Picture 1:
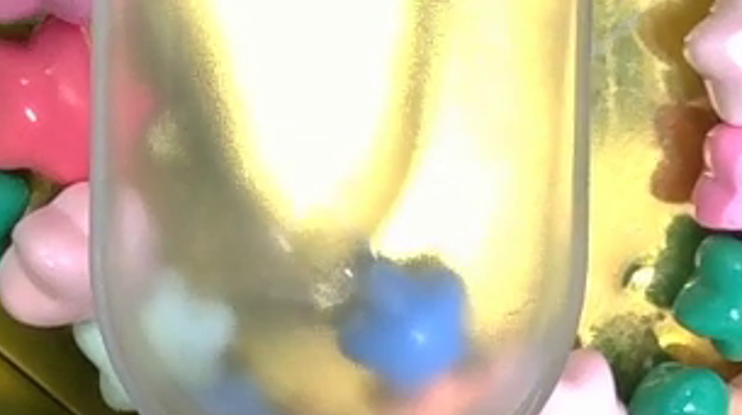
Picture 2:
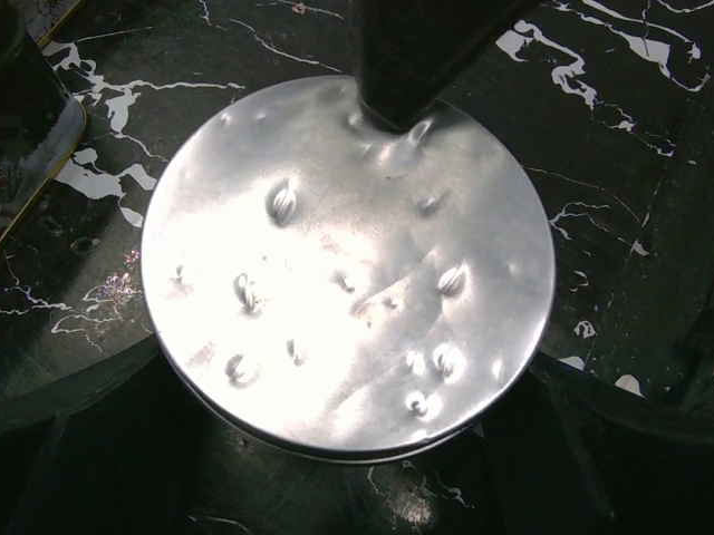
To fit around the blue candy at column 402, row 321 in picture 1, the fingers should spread 0.015 m.
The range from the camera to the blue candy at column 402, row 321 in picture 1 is 0.119 m.
